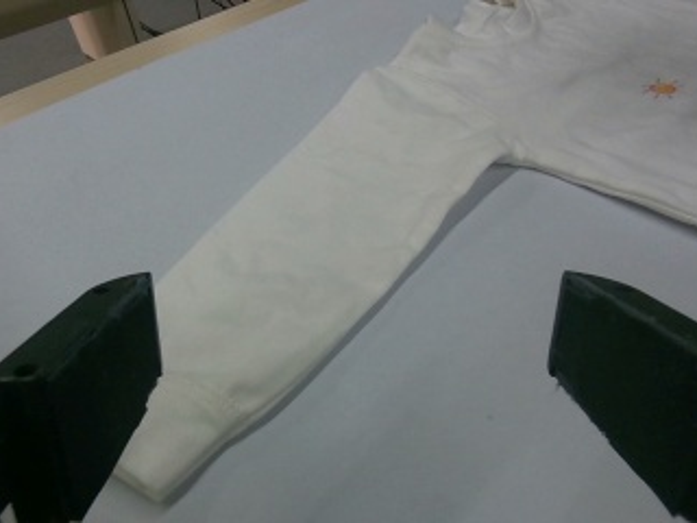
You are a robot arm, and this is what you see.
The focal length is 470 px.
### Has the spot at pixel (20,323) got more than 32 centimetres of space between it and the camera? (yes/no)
no

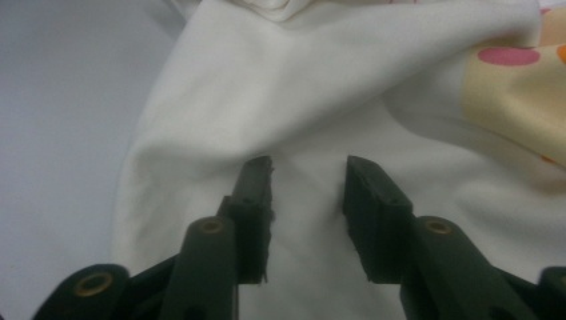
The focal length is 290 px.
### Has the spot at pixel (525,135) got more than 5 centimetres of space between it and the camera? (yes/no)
yes

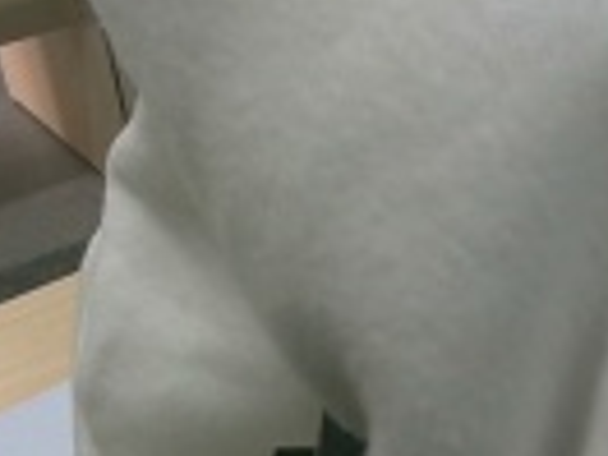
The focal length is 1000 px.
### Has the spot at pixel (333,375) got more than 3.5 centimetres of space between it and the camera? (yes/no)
yes

